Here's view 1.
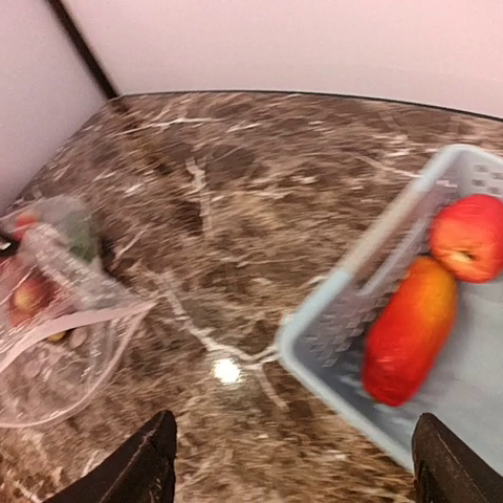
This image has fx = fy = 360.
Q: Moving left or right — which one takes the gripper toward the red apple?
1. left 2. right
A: 2.
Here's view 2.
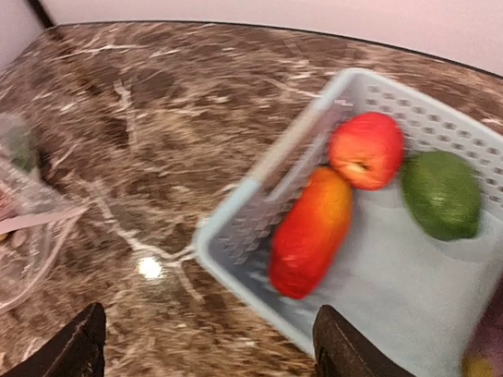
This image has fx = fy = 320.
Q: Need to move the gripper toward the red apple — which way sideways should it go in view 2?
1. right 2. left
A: 1.
